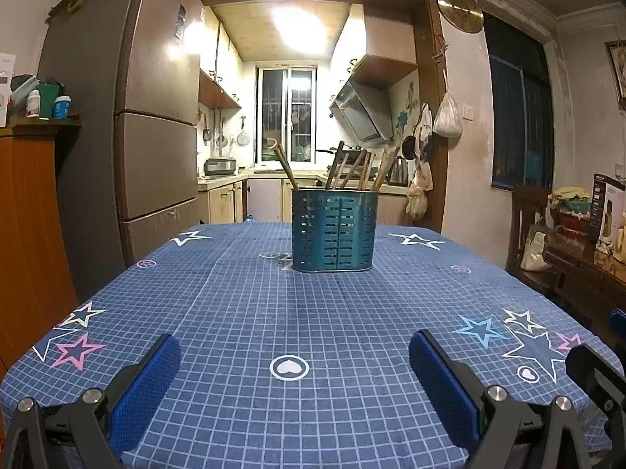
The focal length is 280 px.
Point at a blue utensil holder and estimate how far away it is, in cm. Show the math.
Location: (332, 224)
Edges: (292, 229), (374, 231)
Size in pixels = sqrt((374 - 292)**2 + (231 - 229)**2) = 82 px
Real size ~ 14.3 cm
Depth = focal length * real size / size in pixels = 280 * 14.3 / 82 = 48.8 cm
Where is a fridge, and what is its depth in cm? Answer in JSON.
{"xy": [118, 57], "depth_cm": 57.2}
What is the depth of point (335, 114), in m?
3.10
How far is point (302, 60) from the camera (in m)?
2.93
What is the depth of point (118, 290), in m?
0.39
